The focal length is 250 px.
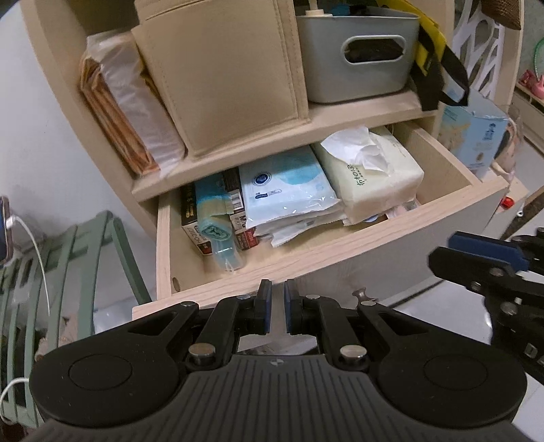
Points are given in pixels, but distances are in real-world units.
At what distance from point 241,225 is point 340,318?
22.9cm

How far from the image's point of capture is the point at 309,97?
27.4 cm

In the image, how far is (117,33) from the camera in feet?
0.478

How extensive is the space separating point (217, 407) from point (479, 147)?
0.605m

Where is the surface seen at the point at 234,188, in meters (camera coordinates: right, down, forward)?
(-0.052, -0.042, 0.300)

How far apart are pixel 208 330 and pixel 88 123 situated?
222 mm

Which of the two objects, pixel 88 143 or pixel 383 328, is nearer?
pixel 383 328

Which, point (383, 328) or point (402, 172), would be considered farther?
point (402, 172)

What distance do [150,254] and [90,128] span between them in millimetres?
192

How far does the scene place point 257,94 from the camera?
216mm

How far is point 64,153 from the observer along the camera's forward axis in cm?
18.3

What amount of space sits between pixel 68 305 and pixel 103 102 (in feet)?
1.384

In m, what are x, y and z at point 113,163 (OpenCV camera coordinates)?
(-0.169, -0.062, 0.216)

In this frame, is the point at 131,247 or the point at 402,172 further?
the point at 131,247

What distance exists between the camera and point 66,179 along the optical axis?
204mm

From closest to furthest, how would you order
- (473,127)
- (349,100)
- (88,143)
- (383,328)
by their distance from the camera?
(383,328) < (88,143) < (349,100) < (473,127)

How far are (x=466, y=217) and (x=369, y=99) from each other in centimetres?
18.4

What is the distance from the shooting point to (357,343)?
66 mm

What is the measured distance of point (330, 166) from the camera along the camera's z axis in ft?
0.916

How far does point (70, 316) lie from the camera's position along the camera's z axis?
0.378 metres

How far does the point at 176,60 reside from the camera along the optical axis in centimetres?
16.4

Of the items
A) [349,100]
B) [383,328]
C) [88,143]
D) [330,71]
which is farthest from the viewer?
[349,100]

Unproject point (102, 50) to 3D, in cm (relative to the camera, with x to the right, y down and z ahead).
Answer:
(-14.7, -14.4, 13.6)
